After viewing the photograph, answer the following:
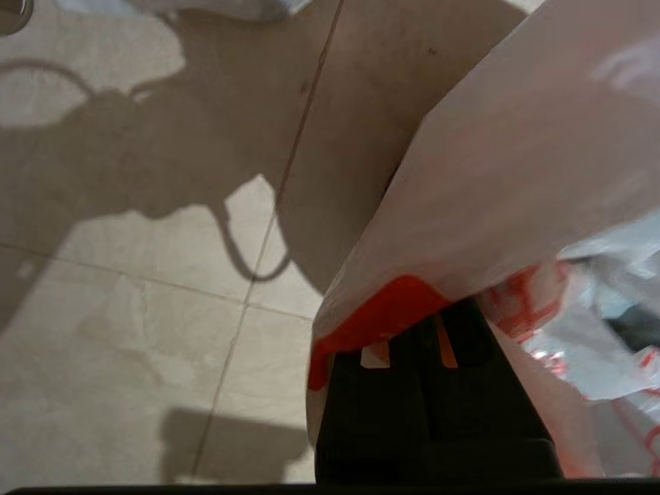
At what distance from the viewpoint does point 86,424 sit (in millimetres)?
450

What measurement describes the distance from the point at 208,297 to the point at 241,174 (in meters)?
0.12

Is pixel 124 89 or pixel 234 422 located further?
pixel 234 422

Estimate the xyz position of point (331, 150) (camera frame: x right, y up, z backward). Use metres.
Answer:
(0.000, 0.080, -0.373)

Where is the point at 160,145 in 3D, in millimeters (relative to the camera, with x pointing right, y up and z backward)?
(-133, 80, -362)

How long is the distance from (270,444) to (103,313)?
0.21 meters

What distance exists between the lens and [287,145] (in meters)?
0.37

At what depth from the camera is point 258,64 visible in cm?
34.6

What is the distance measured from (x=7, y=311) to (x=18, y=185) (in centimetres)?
11.4

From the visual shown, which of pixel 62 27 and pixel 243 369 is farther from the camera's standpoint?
pixel 243 369

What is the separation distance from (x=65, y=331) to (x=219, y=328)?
5.21 inches

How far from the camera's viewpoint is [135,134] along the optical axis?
14.09 inches

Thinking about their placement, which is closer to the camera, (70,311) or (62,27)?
(62,27)

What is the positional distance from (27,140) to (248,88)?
0.557ft

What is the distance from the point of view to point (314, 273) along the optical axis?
0.41 metres

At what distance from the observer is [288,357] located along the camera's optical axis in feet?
1.45

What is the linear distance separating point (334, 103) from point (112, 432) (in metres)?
0.38

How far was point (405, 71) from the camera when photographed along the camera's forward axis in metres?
0.35

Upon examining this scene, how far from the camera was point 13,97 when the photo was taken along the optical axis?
1.123 ft

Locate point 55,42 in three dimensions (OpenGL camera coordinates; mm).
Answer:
(-195, 145, -332)

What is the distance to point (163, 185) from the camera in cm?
37.3
